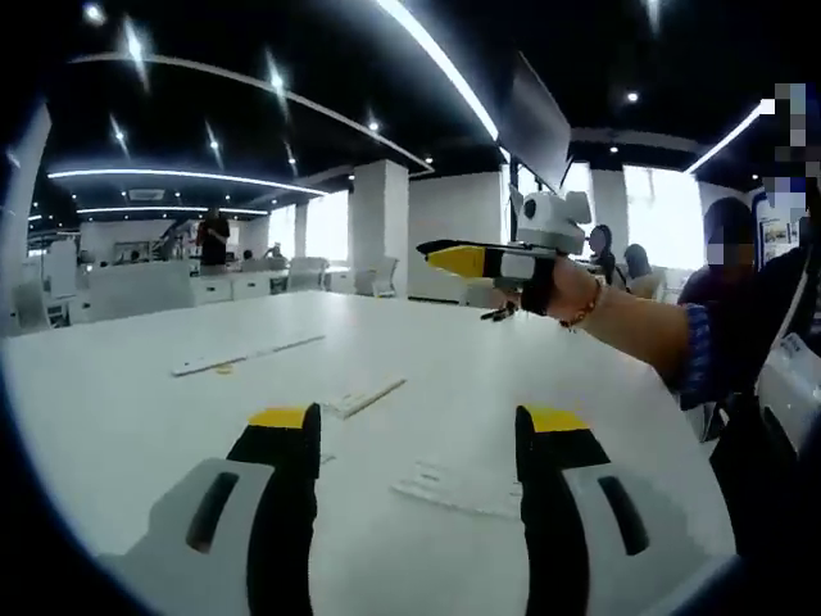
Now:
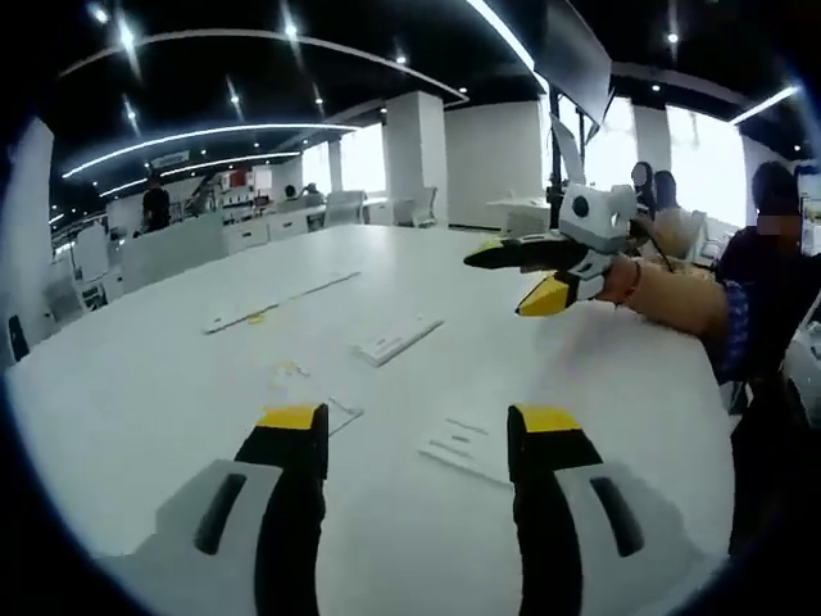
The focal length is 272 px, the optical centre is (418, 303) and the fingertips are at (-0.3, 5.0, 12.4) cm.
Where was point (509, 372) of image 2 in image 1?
[476, 417]
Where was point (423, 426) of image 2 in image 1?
[394, 468]
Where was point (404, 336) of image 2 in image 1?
[369, 393]
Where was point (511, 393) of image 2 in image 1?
[480, 434]
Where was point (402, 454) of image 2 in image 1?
[375, 491]
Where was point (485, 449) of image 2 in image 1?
[457, 485]
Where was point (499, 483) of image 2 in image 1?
[476, 513]
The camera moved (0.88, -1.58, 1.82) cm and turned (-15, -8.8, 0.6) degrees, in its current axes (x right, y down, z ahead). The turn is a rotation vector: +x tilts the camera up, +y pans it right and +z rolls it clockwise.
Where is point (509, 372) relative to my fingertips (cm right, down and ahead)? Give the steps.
Match in image 1: (476, 417)
Lens distortion: too large to triangulate
Depth ≈ 23.1 cm
Right of the camera ≈ 8.3 cm
Down from the camera ≈ 6.3 cm
From the fingertips = (right, down, depth) − fingertips = (8.3, 6.3, 23.1) − (-0.3, 5.0, 12.4) = (8.6, 1.3, 10.7) cm
Is that point where the fingertips would close? no
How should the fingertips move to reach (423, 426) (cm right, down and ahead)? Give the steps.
Match in image 1: (394, 468)
Lens distortion: too large to triangulate
Depth ≈ 18.1 cm
Right of the camera ≈ 0.4 cm
Down from the camera ≈ 8.9 cm
From the fingertips = (right, down, depth) − fingertips = (0.4, 8.9, 18.1) − (-0.3, 5.0, 12.4) = (0.7, 3.9, 5.7) cm
Is that point where the fingertips would close? no
